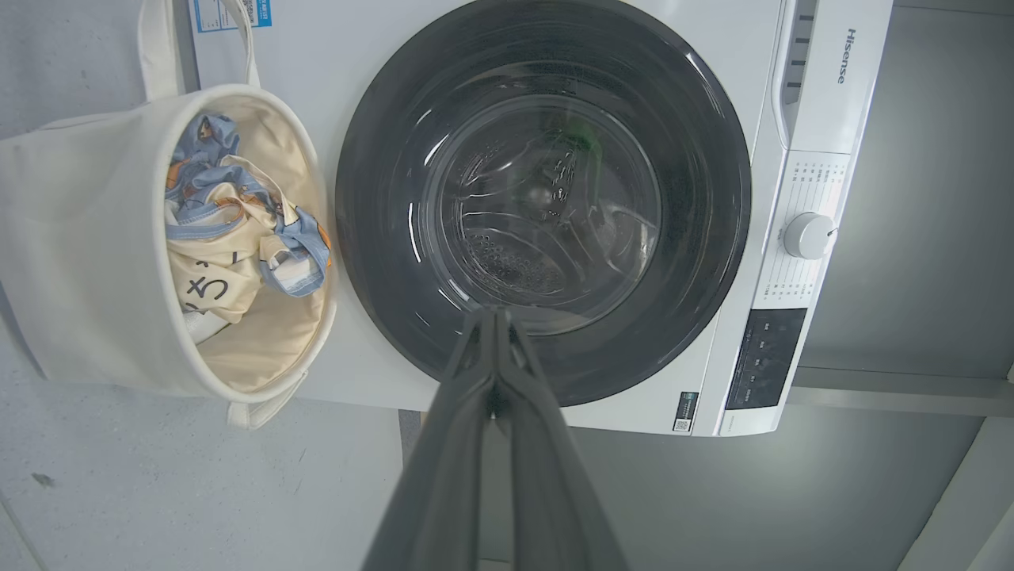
grip width for the round white dial ... 5.0 cm
the dark control panel depth value ... 50.0 cm
